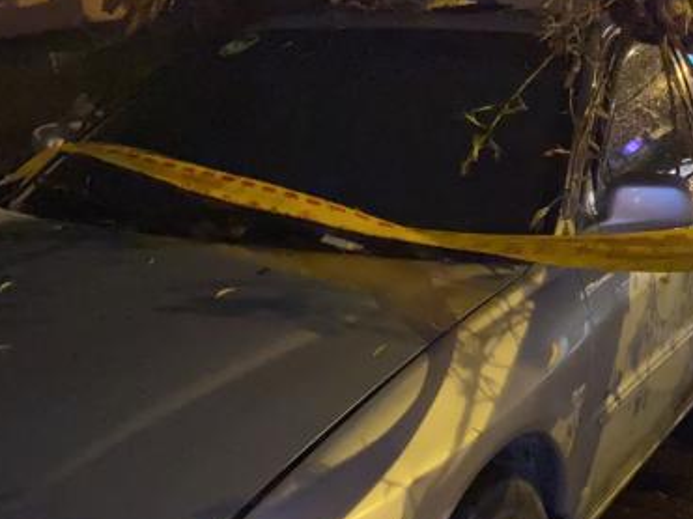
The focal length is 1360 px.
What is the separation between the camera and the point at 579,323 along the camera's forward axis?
11.0 ft

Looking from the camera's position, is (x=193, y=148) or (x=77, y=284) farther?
(x=193, y=148)

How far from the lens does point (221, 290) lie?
326cm

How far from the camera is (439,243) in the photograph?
3340mm

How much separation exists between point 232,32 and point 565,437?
1.95 metres

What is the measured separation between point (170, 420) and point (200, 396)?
0.10 meters

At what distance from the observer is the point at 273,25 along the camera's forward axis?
4421 millimetres

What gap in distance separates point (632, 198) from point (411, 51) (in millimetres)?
954

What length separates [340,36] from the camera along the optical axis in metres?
4.22

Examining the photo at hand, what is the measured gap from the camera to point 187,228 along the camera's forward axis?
11.9 ft

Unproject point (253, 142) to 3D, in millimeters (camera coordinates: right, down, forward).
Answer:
(-262, -331, 3905)

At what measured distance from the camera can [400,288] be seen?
323 cm

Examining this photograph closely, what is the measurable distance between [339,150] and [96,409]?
126 centimetres

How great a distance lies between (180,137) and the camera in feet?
13.2

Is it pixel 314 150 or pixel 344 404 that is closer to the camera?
pixel 344 404

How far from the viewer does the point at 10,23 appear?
41.0 ft

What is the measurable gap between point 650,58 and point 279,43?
115cm

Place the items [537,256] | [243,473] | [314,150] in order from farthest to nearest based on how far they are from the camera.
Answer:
[314,150] > [537,256] > [243,473]

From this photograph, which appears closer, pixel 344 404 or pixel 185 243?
pixel 344 404

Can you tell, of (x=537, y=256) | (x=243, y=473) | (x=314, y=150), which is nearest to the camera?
(x=243, y=473)

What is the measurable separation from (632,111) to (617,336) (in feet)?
2.61

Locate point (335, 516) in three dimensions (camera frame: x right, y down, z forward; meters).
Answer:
(-0.02, 0.48, 2.56)

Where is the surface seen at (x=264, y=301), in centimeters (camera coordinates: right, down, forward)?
(-19, 10, 319)
